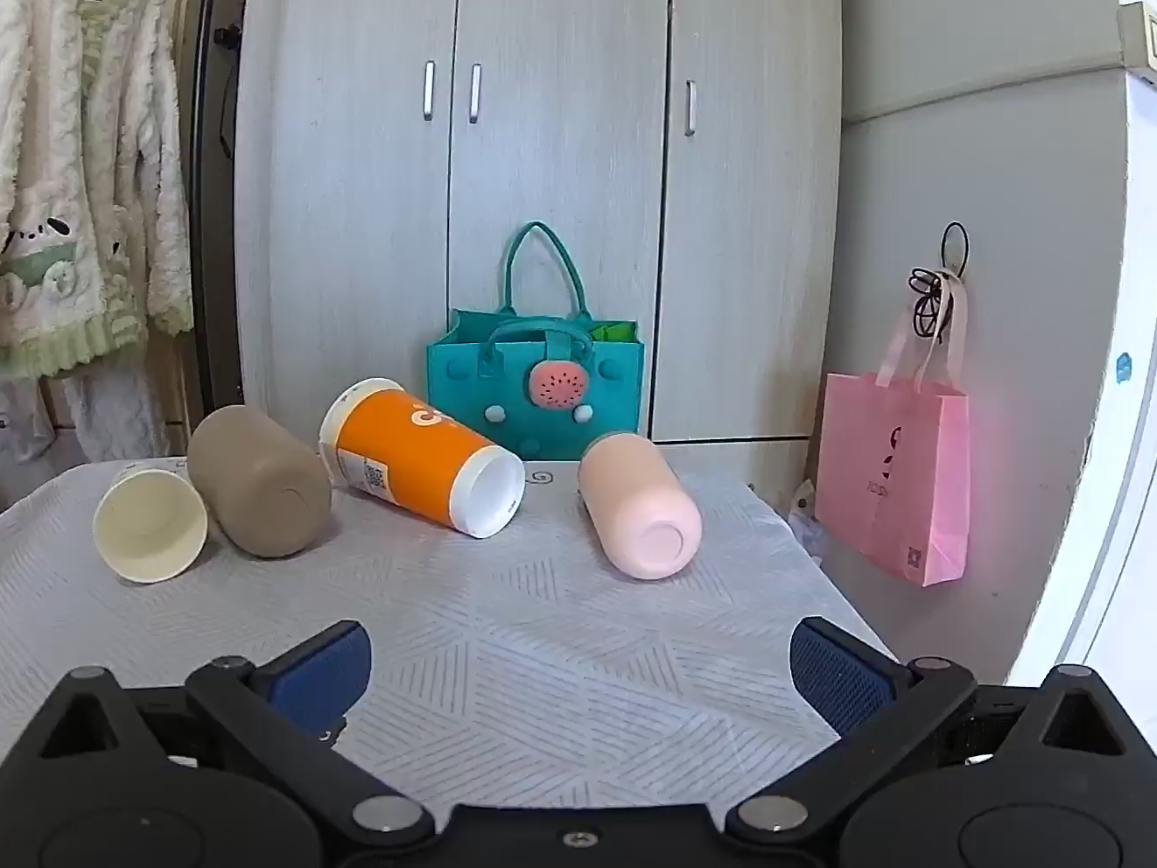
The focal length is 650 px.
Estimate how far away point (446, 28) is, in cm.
80.7
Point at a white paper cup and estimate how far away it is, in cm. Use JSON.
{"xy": [149, 521], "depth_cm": 32.3}
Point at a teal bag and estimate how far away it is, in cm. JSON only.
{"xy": [543, 387], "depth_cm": 82.9}
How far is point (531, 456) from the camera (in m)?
0.901
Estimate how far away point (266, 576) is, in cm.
34.3
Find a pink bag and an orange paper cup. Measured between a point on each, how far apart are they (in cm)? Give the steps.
Pink bag: at (893, 458), depth ~ 84.6 cm
Orange paper cup: at (392, 446), depth ~ 40.8 cm
Difference in the image plane ~ 56.7 cm
Depth difference = 84.6 - 40.8 = 43.8 cm
Straight-line distance = sqrt(difference in the image plane**2 + depth difference**2) = sqrt(56.7**2 + 43.8**2) = 71.6 cm
